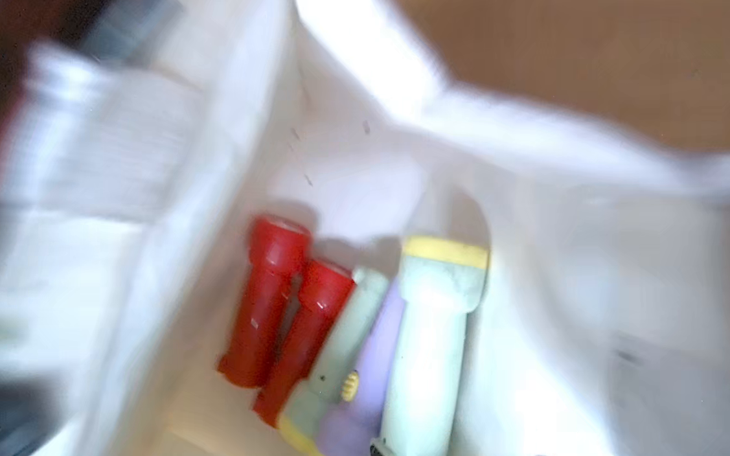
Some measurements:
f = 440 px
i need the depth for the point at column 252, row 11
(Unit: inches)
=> Approx. 5.6 in
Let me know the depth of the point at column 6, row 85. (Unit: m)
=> Approx. 0.446 m
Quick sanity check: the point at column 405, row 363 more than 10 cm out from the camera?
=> Yes
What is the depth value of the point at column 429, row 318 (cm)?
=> Approx. 26.1 cm
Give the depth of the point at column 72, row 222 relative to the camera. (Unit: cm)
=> Approx. 10.7 cm
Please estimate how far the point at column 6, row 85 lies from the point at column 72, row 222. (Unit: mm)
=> Approx. 486 mm
